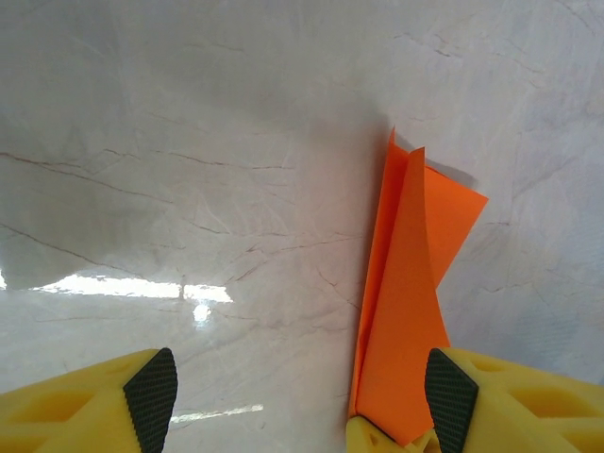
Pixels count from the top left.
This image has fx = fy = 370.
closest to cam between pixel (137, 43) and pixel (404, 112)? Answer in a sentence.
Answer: Weighing pixel (137, 43) against pixel (404, 112) for camera distance, the nearer is pixel (137, 43).
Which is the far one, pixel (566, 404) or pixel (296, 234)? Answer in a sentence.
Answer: For pixel (566, 404) versus pixel (296, 234), the deeper object is pixel (296, 234).
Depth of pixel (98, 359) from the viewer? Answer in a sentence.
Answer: The camera's distance to pixel (98, 359) comes out to 12.5 centimeters.
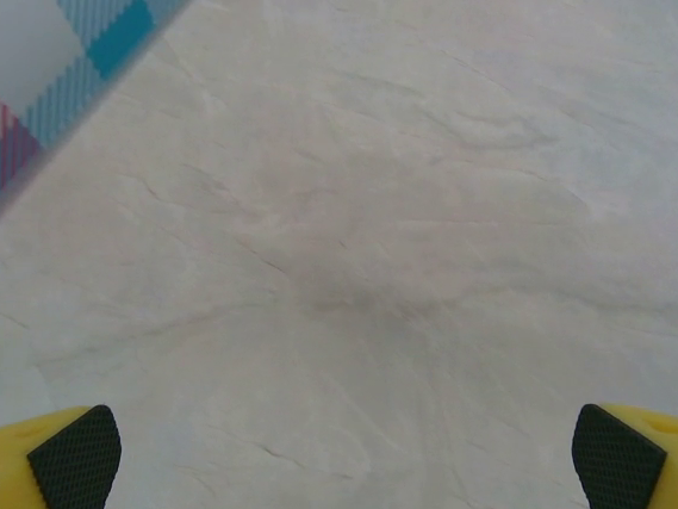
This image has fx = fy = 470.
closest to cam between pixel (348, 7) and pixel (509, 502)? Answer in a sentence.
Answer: Weighing pixel (348, 7) against pixel (509, 502) for camera distance, the nearer is pixel (509, 502).
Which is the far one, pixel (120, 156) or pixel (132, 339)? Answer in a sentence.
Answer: For pixel (120, 156) versus pixel (132, 339), the deeper object is pixel (120, 156).
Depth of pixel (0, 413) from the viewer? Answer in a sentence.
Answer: The camera's distance to pixel (0, 413) comes out to 25.1 centimeters.
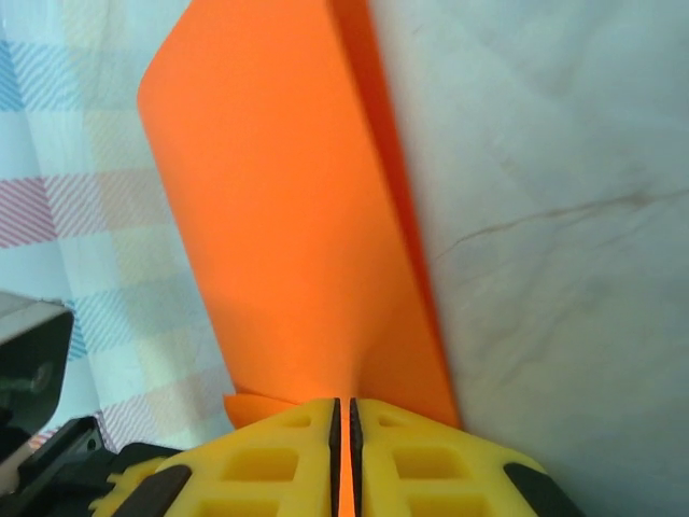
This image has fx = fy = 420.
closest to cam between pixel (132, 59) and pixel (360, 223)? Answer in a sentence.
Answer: Weighing pixel (132, 59) against pixel (360, 223) for camera distance, the nearer is pixel (360, 223).
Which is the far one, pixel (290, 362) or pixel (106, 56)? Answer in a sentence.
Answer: For pixel (290, 362) versus pixel (106, 56), the deeper object is pixel (106, 56).
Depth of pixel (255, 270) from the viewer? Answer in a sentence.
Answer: The camera's distance to pixel (255, 270) comes out to 11.7 centimeters.
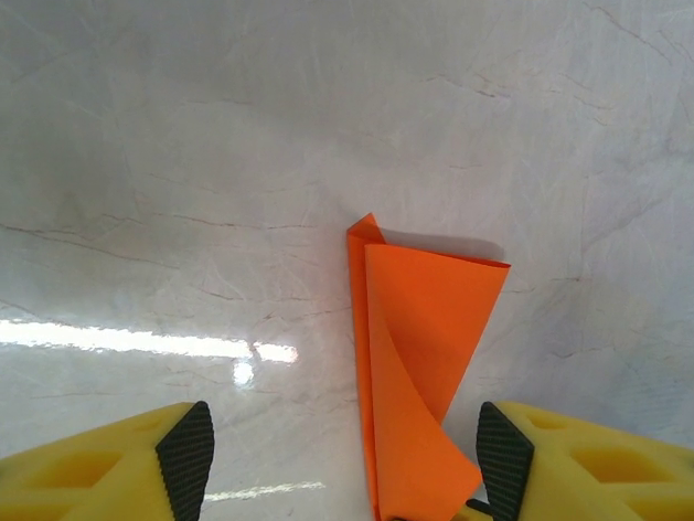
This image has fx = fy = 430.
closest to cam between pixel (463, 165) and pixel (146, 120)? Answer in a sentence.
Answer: Weighing pixel (463, 165) against pixel (146, 120) for camera distance, the nearer is pixel (146, 120).
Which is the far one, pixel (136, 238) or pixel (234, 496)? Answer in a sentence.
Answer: For pixel (136, 238) versus pixel (234, 496), the deeper object is pixel (234, 496).
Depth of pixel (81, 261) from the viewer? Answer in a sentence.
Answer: The camera's distance to pixel (81, 261) comes out to 11.2 centimeters.
